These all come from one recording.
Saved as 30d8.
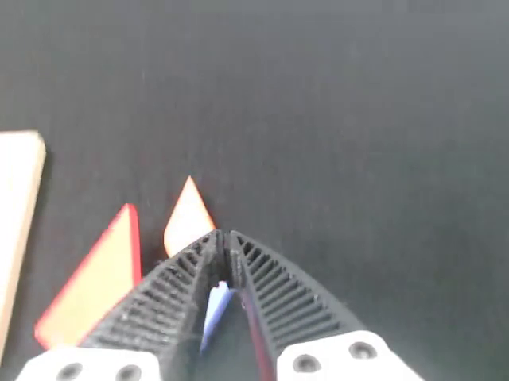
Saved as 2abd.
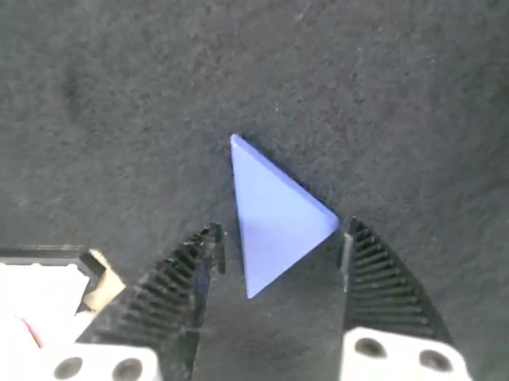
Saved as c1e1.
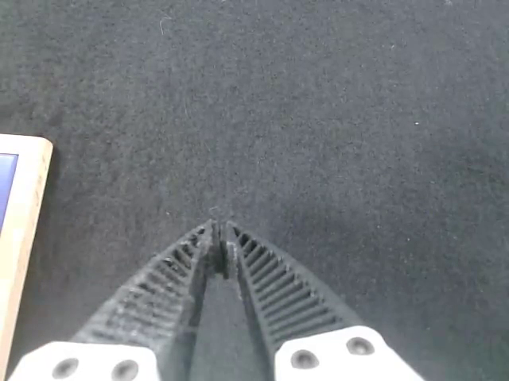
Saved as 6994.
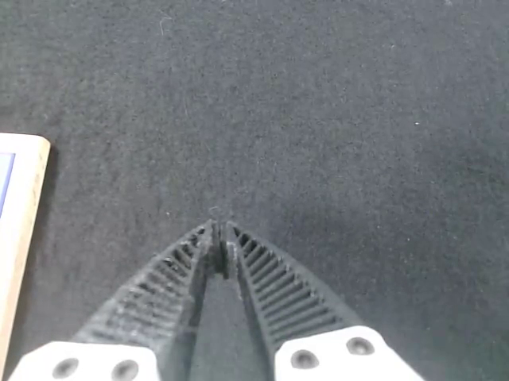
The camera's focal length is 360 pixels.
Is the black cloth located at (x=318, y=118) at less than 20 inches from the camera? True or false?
True.
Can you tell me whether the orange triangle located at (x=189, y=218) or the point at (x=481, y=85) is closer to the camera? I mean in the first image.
The orange triangle located at (x=189, y=218).
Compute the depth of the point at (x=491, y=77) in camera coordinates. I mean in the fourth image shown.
7.6 inches.
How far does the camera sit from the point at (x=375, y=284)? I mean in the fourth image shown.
6.5 inches.
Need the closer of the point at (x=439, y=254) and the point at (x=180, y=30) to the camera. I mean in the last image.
The point at (x=439, y=254).
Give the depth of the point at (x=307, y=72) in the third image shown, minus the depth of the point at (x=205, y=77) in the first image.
-2.0 inches.
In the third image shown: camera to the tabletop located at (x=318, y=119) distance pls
7.3 inches.
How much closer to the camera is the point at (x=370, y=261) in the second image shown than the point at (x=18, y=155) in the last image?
2.6 inches.
